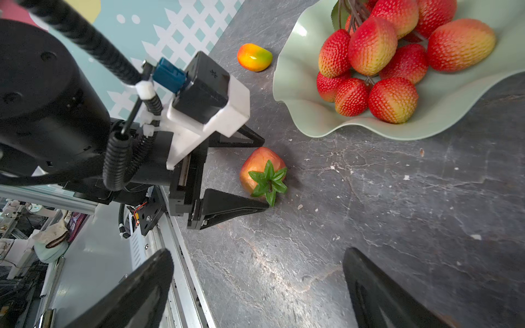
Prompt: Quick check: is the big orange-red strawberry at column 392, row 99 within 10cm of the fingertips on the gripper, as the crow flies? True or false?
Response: False.

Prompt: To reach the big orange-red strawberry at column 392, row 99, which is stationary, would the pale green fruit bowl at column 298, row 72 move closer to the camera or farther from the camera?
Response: closer

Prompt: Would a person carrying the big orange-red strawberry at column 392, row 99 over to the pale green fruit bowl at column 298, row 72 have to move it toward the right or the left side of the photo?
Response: left

